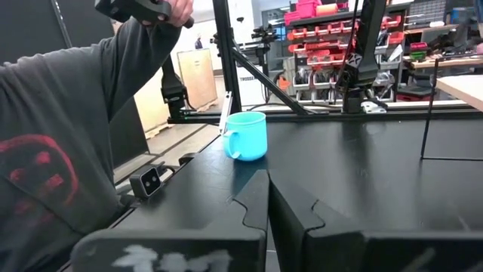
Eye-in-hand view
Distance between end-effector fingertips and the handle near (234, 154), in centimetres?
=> 40.9
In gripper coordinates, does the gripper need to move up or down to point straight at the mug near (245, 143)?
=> down
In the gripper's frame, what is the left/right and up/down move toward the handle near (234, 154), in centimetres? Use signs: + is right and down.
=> (-2.9, 15.8)
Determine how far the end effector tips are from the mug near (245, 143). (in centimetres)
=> 40.1
